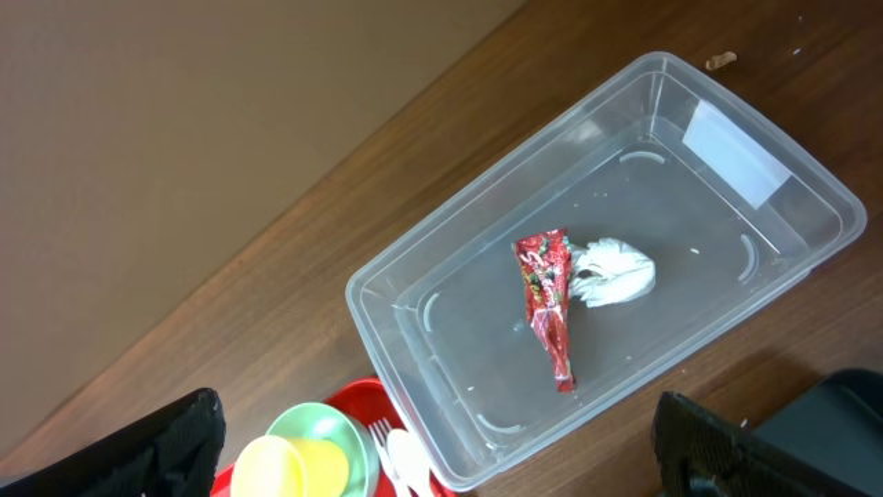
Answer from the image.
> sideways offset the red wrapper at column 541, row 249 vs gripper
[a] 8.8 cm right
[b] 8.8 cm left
[a]
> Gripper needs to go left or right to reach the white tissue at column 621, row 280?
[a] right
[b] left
[a]
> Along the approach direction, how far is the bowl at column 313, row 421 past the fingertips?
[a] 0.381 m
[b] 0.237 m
[b]
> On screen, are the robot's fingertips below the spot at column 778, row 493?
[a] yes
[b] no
[b]
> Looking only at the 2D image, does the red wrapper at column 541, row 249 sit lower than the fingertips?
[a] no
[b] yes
[a]
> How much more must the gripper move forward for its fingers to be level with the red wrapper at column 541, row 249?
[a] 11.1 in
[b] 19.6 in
[a]
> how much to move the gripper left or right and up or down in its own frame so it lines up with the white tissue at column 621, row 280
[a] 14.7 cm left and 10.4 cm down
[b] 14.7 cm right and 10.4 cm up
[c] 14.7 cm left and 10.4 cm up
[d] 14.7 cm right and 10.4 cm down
[d]
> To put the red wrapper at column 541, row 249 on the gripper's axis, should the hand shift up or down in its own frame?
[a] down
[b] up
[a]
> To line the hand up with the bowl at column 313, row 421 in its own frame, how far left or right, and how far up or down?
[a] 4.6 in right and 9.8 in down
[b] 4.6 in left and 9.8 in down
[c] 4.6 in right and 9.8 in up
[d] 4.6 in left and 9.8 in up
[b]
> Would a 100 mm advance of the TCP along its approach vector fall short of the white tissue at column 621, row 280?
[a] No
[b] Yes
[b]
